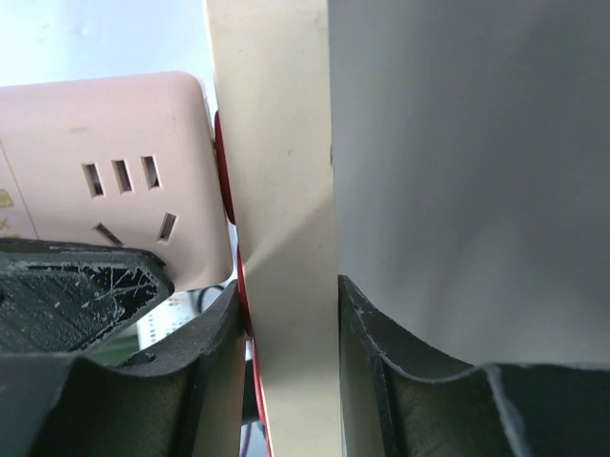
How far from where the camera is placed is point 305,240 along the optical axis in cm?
10.6

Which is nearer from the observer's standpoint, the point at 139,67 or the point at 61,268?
the point at 61,268

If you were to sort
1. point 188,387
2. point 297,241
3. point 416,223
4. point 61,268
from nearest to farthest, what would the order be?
point 188,387 → point 61,268 → point 297,241 → point 416,223

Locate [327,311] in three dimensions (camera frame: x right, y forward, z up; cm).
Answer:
(0.7, 11.5, -2.5)

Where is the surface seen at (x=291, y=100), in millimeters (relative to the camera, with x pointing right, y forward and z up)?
(-3, 91, 32)

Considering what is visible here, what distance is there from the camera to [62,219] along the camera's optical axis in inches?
3.59

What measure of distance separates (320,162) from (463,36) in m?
0.114

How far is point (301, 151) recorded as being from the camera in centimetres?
9.6

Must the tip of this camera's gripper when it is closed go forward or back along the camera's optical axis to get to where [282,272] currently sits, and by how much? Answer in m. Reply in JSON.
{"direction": "back", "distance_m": 0.040}

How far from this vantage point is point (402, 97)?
0.199 metres

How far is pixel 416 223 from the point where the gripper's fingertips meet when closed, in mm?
85

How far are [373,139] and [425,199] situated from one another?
0.055 meters

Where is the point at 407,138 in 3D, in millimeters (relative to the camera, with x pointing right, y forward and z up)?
(55, 199, 50)

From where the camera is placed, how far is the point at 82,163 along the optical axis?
0.286ft

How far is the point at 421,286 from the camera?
0.656 feet

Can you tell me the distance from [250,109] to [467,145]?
0.375 ft

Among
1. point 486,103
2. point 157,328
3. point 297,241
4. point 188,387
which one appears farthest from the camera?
point 157,328

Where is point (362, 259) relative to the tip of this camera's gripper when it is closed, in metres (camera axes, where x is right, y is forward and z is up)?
(0.042, 0.097, 0.002)

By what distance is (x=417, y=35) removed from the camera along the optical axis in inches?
7.29

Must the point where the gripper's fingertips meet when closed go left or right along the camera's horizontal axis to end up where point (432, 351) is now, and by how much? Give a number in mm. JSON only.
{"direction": "right", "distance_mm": 30}

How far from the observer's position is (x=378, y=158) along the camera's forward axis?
0.725 feet

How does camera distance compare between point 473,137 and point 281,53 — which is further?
point 473,137

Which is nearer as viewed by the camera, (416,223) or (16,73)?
(416,223)

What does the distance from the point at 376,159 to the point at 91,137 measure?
167 mm

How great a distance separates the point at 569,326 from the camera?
136 mm

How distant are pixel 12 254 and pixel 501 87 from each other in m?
0.171

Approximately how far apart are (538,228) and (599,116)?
1.67 inches
